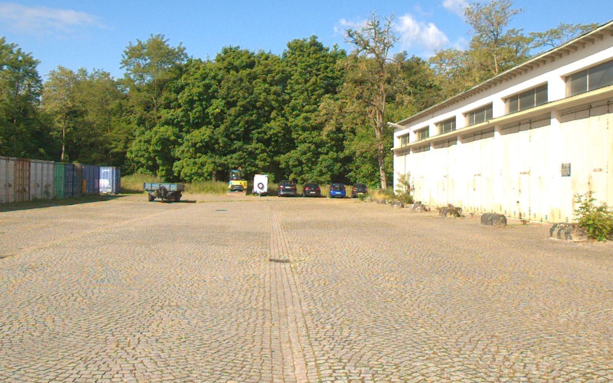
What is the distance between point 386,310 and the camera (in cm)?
852

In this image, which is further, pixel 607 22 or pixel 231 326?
pixel 607 22

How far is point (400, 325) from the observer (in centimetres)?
745

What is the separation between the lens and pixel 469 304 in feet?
28.6

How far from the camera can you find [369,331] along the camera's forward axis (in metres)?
7.32

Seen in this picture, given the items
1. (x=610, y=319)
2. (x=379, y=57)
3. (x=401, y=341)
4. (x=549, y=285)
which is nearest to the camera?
(x=401, y=341)

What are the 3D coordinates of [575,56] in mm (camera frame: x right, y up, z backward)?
(8606, 4107, -22264)

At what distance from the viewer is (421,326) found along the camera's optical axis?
24.5 feet

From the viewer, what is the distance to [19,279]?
10.9 metres

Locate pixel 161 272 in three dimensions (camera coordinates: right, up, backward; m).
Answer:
(-2.51, -1.34, -11.93)

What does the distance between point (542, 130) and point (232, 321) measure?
798 inches

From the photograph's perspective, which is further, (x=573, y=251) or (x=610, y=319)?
(x=573, y=251)

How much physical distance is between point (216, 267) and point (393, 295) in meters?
4.48

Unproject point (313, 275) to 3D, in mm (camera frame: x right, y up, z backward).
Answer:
(126, -1409, -12129)

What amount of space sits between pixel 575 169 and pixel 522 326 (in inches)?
659

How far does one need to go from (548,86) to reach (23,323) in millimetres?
20899

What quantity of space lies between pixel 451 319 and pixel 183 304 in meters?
3.36

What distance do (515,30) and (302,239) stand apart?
172ft

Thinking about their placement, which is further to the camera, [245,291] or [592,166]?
[592,166]

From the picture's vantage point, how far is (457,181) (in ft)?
118

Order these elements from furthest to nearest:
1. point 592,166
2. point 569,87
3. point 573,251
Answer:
point 569,87 → point 592,166 → point 573,251

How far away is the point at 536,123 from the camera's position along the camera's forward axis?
85.0 feet

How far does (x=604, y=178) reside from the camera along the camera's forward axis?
20.8 metres
